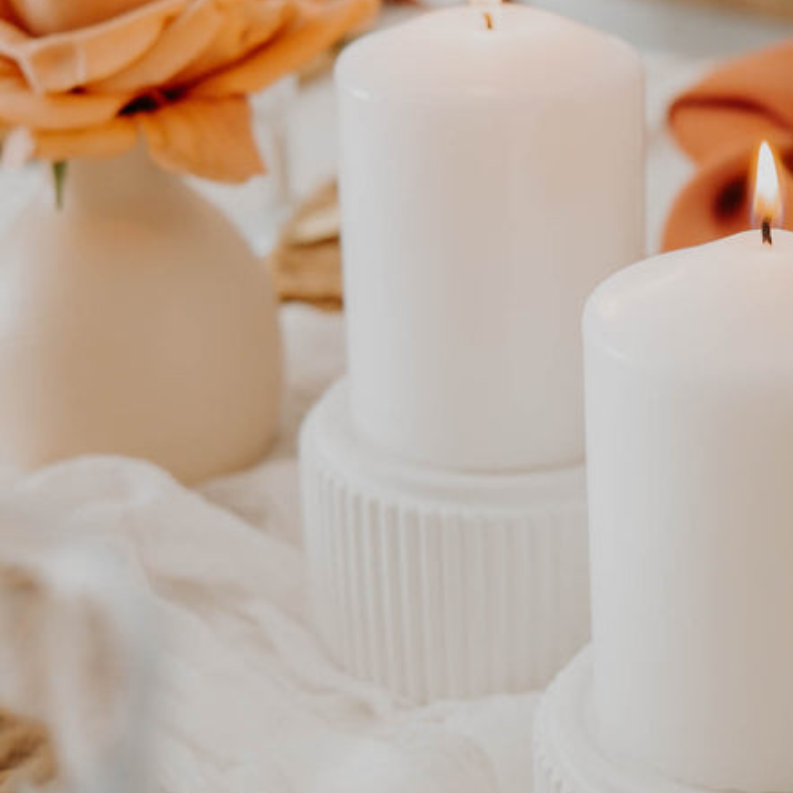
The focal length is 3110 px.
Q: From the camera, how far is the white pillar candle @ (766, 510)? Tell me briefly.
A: About 66 cm from the camera.
